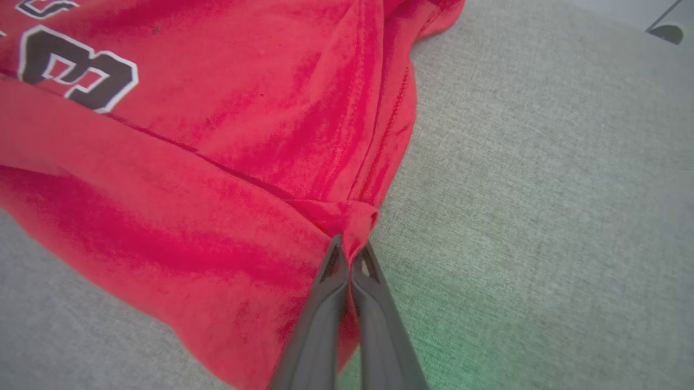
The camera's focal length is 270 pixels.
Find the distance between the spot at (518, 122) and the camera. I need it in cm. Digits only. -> 14.4
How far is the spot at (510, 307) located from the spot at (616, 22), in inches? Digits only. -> 9.0
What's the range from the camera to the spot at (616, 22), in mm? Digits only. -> 185
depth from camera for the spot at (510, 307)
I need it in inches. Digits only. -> 4.5
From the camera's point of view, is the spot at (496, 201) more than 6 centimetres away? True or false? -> True.
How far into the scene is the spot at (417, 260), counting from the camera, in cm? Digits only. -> 12.0
